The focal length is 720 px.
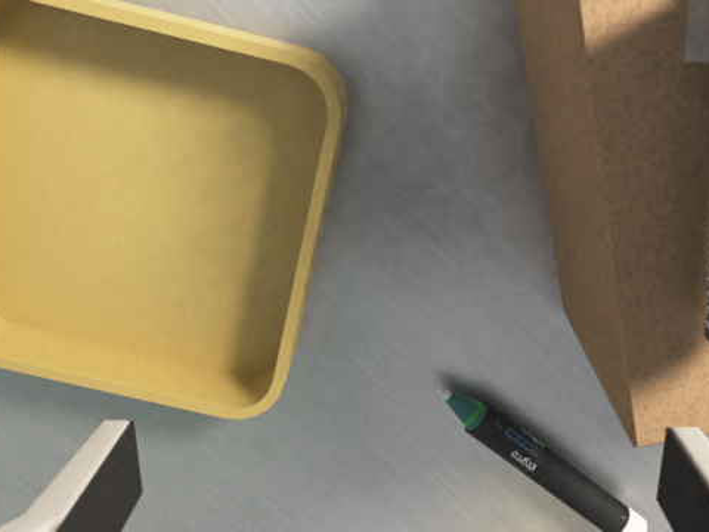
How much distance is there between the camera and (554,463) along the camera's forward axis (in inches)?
10.33

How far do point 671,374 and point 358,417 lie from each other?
135 mm

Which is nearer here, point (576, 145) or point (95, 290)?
point (576, 145)

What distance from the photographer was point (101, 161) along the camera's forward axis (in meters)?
0.245

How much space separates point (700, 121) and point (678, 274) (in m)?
0.033

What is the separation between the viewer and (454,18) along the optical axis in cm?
22.5

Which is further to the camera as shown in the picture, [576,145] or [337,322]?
[337,322]

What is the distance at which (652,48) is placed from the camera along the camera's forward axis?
0.142m

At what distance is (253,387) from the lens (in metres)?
0.259

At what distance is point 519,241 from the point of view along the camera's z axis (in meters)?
0.247

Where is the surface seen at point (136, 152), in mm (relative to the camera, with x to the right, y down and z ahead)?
(-72, -37, 243)

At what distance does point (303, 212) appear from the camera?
24.6 centimetres

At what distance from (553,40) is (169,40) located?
122 millimetres

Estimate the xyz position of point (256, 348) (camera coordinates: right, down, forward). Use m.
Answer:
(-0.036, 0.030, 0.264)

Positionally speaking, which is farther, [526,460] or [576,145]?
[526,460]

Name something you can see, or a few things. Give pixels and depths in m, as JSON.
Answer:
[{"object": "marker", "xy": [542, 466], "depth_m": 0.261}, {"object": "tray", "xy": [129, 198], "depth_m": 0.249}, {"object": "box", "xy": [658, 225], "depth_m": 0.154}]

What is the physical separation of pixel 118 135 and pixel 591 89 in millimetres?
158

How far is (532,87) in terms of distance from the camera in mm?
221
